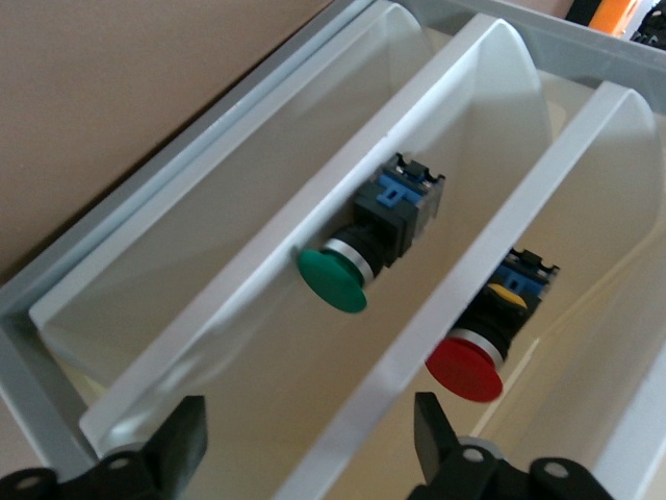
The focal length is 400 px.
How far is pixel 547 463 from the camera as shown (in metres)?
0.10

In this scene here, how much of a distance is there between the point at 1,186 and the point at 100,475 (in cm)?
12.5

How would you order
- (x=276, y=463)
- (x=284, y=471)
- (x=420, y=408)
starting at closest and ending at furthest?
(x=420, y=408) < (x=284, y=471) < (x=276, y=463)

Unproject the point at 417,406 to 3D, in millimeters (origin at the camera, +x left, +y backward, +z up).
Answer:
(-29, -141, -54)

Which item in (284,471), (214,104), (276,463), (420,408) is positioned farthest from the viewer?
(276,463)

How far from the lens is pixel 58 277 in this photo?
183mm

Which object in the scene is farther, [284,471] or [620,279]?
[620,279]

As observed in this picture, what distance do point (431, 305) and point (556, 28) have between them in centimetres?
14.8

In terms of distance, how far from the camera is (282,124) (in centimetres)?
21.2

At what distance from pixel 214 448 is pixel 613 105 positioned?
0.819 feet

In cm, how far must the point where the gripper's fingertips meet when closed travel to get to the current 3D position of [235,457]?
7.9

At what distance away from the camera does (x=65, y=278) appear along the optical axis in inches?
7.14

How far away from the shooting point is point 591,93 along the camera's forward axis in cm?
19.3

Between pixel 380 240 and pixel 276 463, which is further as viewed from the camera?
pixel 276 463

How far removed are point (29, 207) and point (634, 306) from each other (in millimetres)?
280

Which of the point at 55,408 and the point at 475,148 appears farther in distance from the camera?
the point at 475,148

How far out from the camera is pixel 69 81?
0.16 metres

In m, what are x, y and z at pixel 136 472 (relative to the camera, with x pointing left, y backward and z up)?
(0.051, -0.103, -0.056)

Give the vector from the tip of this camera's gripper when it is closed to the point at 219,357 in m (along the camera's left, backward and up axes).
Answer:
(0.038, -0.003, 0.019)

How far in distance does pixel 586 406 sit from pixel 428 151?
139 millimetres

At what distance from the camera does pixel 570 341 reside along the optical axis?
266 millimetres

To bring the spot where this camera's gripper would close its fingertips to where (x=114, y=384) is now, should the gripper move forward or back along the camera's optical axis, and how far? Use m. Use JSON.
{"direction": "back", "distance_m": 0.020}

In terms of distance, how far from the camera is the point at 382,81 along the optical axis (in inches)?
9.44

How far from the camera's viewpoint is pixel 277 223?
16.2 cm

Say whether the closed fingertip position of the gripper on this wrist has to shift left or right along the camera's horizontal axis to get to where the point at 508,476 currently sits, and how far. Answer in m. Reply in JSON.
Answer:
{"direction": "right", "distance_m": 0.055}

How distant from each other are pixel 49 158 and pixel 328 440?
159 millimetres

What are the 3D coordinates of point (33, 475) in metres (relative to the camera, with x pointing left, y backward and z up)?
(0.075, -0.100, -0.055)
